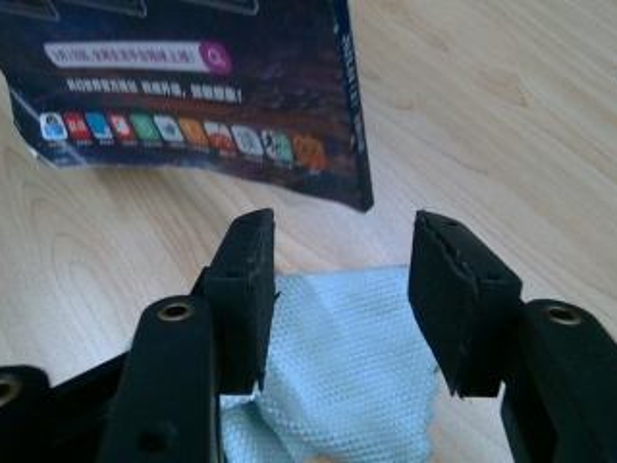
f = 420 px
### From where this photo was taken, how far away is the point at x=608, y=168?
The point at x=608, y=168 is at a depth of 0.258 m.

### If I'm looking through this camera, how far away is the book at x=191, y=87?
The camera depth at the book at x=191, y=87 is 0.168 m.

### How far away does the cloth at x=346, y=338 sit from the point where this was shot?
Along the camera's viewing axis, the cloth at x=346, y=338 is 0.212 m out.

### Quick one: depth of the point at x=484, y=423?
The distance from the camera to the point at x=484, y=423 is 0.199 m.

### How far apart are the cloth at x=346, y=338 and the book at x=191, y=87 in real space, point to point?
The cloth at x=346, y=338 and the book at x=191, y=87 sit about 0.137 m from each other.

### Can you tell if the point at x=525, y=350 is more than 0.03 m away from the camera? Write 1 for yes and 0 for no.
1

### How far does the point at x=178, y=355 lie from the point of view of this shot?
The distance between the camera and the point at x=178, y=355 comes out to 0.061 m.

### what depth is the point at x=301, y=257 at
The picture puts the point at x=301, y=257 at a depth of 0.234 m.

